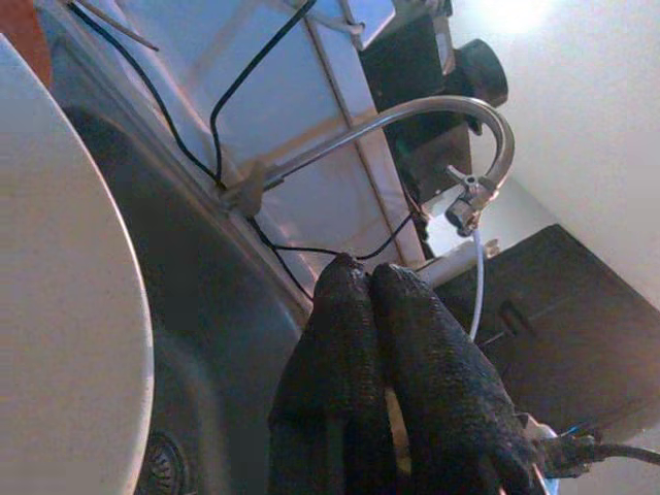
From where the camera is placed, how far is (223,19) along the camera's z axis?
421 millimetres

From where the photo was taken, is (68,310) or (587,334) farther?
(587,334)

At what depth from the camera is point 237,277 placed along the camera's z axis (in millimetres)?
569

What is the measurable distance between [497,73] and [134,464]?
0.765m

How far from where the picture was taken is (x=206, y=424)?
22.24 inches

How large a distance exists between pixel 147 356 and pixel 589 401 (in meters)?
0.609

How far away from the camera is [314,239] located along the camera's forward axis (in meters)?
0.723

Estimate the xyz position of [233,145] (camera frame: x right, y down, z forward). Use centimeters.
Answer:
(-12.9, -14.0, 53.4)

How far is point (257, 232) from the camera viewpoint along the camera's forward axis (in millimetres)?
638

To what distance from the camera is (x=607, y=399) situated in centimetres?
54.6

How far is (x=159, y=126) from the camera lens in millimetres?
449

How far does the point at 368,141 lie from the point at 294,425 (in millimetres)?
526

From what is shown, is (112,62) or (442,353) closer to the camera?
(442,353)

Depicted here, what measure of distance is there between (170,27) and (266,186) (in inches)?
7.72

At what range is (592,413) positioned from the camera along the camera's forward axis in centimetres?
54.5

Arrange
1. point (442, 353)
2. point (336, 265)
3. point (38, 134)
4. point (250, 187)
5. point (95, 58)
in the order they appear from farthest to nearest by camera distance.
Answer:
point (250, 187) > point (95, 58) > point (38, 134) > point (336, 265) > point (442, 353)

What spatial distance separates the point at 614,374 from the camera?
556 mm

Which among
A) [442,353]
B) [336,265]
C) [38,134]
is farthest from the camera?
[38,134]

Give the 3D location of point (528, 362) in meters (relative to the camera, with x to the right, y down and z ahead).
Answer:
(0.277, 0.153, 0.591)

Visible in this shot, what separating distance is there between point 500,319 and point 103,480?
0.624m

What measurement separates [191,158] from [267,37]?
16.3cm

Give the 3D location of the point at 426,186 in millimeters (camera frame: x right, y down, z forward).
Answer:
(154, -114, 691)
